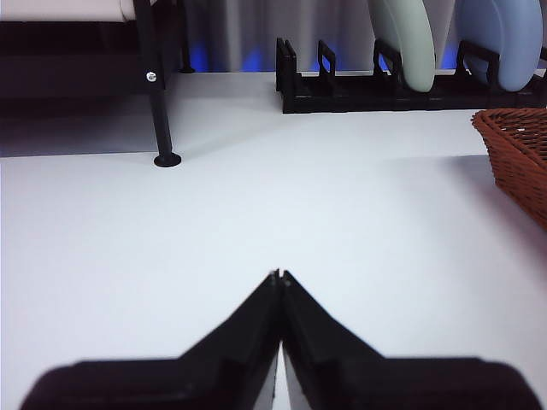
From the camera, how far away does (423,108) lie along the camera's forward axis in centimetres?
57.5

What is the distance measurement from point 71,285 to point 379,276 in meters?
0.22

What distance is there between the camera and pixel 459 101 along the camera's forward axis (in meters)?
0.57

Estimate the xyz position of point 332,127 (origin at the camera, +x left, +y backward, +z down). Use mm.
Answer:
(-70, -519, -104)

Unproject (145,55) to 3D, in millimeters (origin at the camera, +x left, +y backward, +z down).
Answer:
(121, -351, -135)

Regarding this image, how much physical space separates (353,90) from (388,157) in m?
0.18

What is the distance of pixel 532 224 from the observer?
0.34 metres

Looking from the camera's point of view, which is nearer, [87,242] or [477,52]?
[87,242]

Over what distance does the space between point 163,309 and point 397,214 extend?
0.22 m

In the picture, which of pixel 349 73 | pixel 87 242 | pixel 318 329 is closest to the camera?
pixel 318 329

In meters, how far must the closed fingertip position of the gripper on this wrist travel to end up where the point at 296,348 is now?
0.04

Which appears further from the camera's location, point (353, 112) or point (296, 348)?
point (353, 112)

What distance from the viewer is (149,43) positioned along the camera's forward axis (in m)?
0.35

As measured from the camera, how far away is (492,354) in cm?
23.2

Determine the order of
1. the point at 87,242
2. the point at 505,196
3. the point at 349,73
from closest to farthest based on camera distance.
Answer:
the point at 87,242, the point at 505,196, the point at 349,73

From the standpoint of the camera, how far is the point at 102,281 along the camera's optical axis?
0.28m

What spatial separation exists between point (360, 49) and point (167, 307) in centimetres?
63.7

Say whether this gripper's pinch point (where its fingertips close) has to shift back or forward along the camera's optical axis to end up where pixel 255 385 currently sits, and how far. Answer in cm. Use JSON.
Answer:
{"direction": "back", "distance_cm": 5.0}

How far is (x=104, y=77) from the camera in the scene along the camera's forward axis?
353 mm

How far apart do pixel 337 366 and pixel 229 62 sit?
729 millimetres

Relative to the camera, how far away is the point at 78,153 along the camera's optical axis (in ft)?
1.45

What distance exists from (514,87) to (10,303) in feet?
2.11

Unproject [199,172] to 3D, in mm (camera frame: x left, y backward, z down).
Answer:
(85, -410, -34)

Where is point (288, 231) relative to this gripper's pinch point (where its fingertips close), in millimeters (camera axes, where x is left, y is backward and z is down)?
(-7, -197, -4)

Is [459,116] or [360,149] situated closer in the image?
[360,149]

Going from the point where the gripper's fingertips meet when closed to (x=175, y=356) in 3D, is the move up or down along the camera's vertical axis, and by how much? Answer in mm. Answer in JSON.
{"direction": "down", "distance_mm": 62}

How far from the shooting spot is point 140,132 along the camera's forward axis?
489 mm
